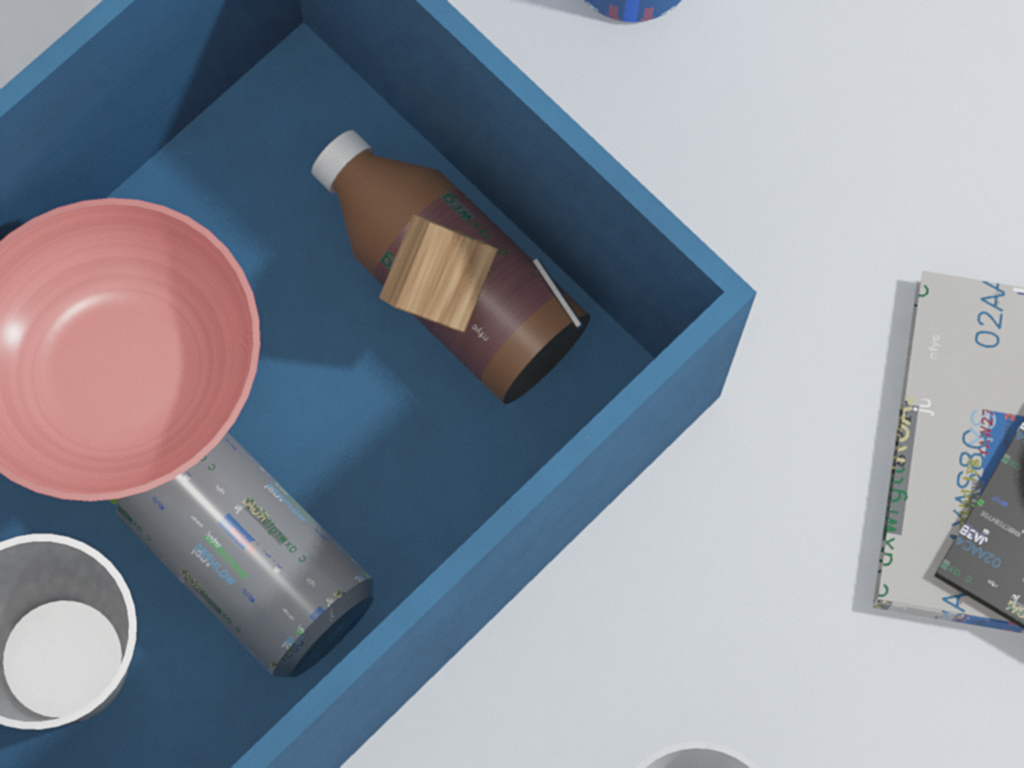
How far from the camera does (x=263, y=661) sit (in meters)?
1.201

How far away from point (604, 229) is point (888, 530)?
208mm

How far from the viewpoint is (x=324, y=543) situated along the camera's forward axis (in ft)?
3.955

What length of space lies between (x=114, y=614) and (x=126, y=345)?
0.127 metres

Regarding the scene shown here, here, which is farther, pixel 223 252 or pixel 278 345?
pixel 278 345

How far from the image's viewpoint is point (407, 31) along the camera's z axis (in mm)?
1202

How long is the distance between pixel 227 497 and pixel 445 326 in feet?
0.446

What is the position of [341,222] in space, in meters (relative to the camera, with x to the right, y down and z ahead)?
(-0.086, -0.082, 1.304)

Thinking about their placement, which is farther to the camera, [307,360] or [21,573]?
[307,360]

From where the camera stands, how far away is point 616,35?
4.387ft

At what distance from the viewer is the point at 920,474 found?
4.129 ft

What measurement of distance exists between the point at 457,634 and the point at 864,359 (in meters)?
0.256

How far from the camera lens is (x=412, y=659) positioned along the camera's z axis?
115.1 cm

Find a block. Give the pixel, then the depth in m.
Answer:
(438, 273), 1.208 m

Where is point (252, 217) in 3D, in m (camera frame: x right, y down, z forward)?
(-0.131, -0.084, 1.304)

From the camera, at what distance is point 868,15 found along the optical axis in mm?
1343

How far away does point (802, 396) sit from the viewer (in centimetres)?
128.6

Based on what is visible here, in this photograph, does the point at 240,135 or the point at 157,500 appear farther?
the point at 240,135
